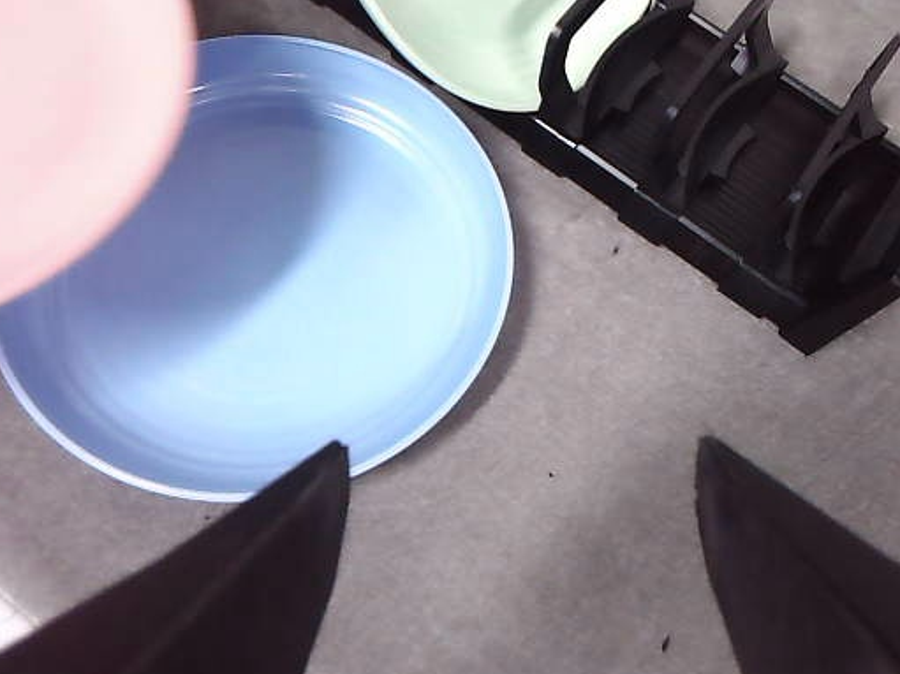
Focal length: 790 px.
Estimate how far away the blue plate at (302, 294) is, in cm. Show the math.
Physical size ≈ 19.4 cm
Edge pixels: (126, 481), (429, 93)
Apparent size = √((429 − 126)² + (481 − 93)²) = 492 px
Distance from the camera = focal length × physical size ÷ apparent size = 790 × 19.4 ÷ 492 = 31.2 cm
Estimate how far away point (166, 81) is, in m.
0.28
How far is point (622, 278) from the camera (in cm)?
36.0
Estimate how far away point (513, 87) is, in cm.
35.6
